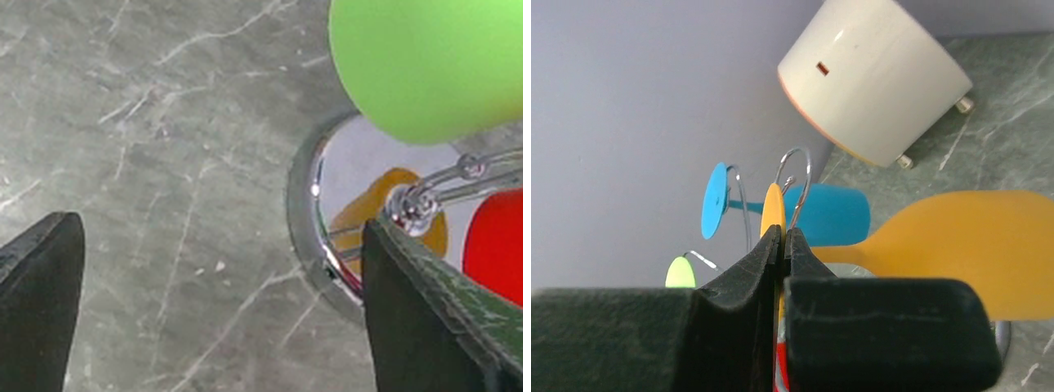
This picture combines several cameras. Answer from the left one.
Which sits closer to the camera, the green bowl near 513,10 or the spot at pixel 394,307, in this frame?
The spot at pixel 394,307
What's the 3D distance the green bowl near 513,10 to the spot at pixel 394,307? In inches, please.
~6.0 inches
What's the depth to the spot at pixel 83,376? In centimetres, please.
~39.4 centimetres
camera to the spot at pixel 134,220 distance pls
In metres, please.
~0.431 metres
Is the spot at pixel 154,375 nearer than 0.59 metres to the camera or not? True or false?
True
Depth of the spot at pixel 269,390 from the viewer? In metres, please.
~0.438 metres
